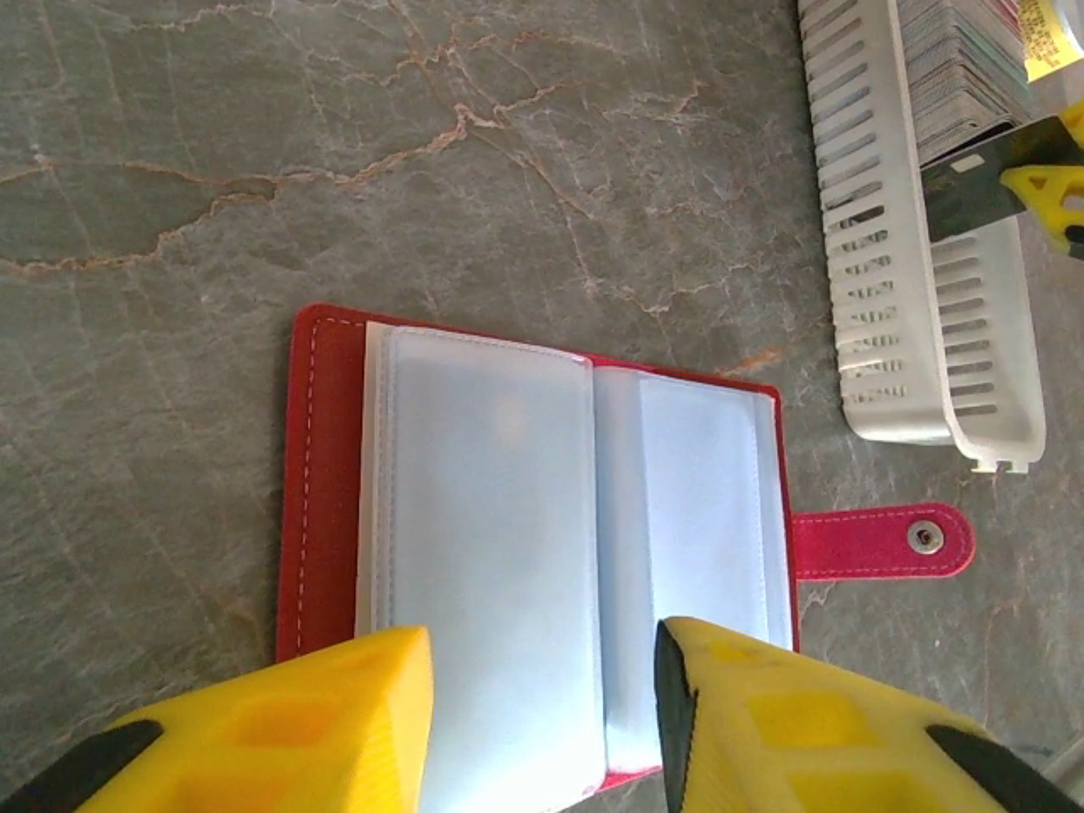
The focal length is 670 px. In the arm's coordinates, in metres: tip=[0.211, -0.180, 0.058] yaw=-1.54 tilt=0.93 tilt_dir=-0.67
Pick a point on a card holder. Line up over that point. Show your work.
Card holder: at (561, 527)
Where the gripper would land: (381, 626)
Gap right in the picture ≈ 0.036 m
Gap up in the picture ≈ 0.019 m
Picture right, in the arm's axes = (cos(yaw), sin(yaw)) = (cos(-1.54), sin(-1.54)) = (0.031, -1.000)
Picture up, in the arm's axes = (-sin(yaw), cos(yaw)) = (1.000, 0.031)
Move = gap right × picture right + gap up × picture up = 0.036 × (0.031, -1.000) + 0.019 × (1.000, 0.031) = (0.020, -0.035) m
Goal = tip + move = (0.211, -0.180) + (0.020, -0.035) = (0.231, -0.215) m
Distance to move = √(0.020² + (-0.035)²) = 0.040 m
Lined up before the move (within 0.02 m)? 0.040 ≥ 0.02, so no
